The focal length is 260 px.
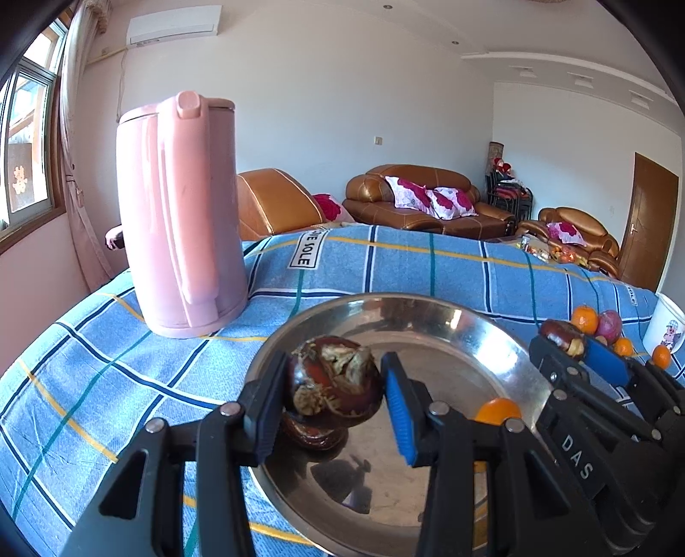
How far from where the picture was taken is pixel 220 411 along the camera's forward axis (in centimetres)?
7.0

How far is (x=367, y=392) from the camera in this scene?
97 millimetres

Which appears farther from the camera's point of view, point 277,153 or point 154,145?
point 277,153

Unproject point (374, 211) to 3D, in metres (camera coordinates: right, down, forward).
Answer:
(0.344, -0.711, 2.196)

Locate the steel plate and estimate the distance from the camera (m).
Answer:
[428,309], 0.244 m

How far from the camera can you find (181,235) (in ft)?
0.471

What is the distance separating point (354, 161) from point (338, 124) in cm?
43.2

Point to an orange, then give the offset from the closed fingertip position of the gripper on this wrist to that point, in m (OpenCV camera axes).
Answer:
[498,410], offset (0.111, 0.044, 0.008)

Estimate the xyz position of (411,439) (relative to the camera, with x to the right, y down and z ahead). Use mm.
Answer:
(22, 42, 65)

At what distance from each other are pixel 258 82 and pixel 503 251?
2.380 metres

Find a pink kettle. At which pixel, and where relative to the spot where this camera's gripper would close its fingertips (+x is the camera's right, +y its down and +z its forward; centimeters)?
(180,214), offset (-9.5, -8.4, 0.6)

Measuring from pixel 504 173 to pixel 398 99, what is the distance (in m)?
1.984

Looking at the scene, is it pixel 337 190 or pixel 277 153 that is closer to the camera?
pixel 277 153

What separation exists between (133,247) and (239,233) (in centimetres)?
11.7

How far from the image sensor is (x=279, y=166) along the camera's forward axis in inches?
83.43

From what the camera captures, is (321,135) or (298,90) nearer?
(298,90)

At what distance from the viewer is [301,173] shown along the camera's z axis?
2.256 metres

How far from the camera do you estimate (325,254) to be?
0.311 m

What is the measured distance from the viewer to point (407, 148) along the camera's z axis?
2.655 meters

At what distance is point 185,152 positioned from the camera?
11.9 centimetres
